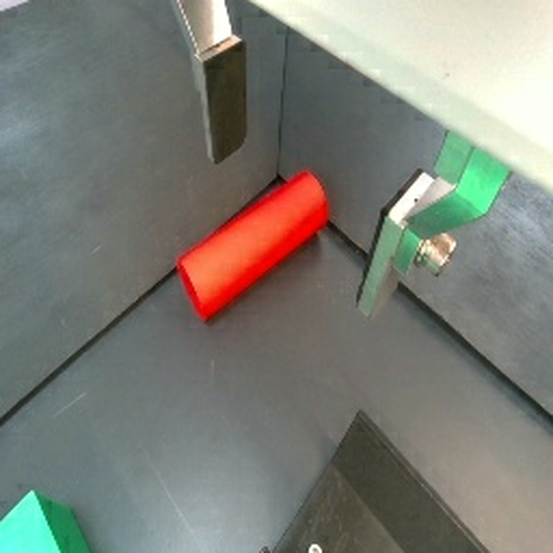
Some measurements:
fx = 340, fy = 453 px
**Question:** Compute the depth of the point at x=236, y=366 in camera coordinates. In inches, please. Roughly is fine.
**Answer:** 12

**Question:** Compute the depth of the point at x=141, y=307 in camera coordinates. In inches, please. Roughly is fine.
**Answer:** 13

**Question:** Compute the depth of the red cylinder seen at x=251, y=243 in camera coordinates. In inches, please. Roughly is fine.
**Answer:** 13

